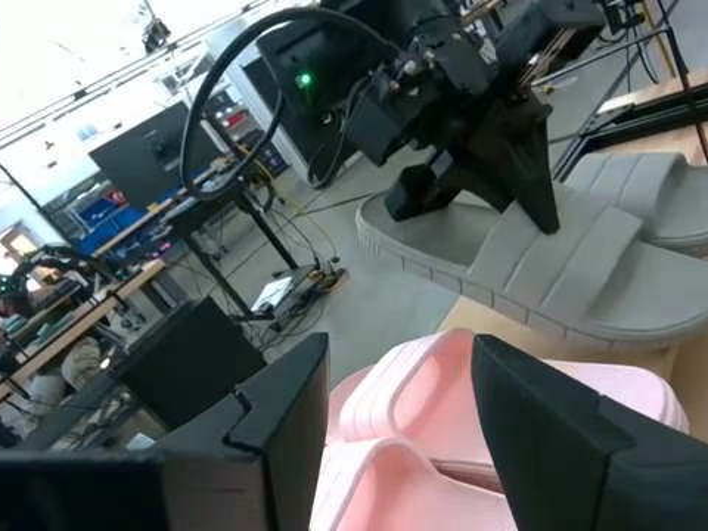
Reading across the image the way English is read, which one comes later, the pink slide @ column 385, row 493 or the grey slide @ column 608, row 292?
Answer:
the grey slide
Which direction, left or right, is a sideways-moving arm going if it passes over the grey slide @ column 608, row 292 before the pink slide @ column 385, row 493?
Answer:
left
Trimming the image from the top edge downward, which of the grey slide @ column 608, row 292 or the pink slide @ column 385, row 493 stays visible longer?
Answer:
the pink slide
